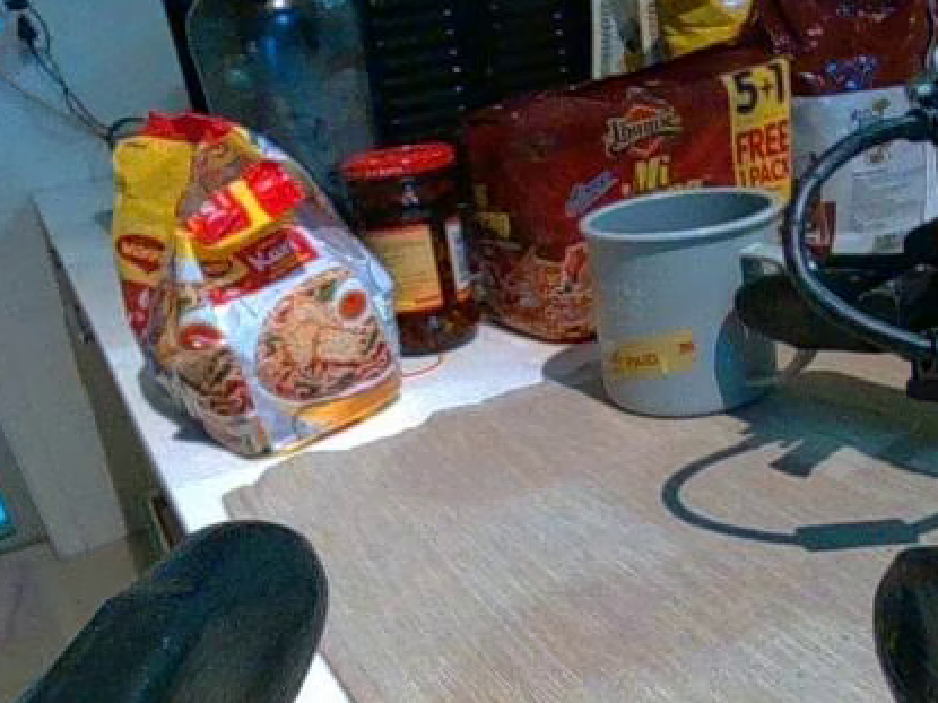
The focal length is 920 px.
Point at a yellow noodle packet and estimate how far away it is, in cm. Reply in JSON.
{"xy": [249, 288], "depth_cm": 40.7}
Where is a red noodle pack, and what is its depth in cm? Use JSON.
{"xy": [681, 141], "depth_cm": 48.5}
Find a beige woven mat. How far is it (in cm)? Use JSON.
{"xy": [692, 649], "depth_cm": 25.5}
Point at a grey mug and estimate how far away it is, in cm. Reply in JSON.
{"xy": [681, 294], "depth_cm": 36.3}
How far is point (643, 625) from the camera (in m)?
0.269
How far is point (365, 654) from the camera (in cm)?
27.4
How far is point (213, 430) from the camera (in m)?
0.432
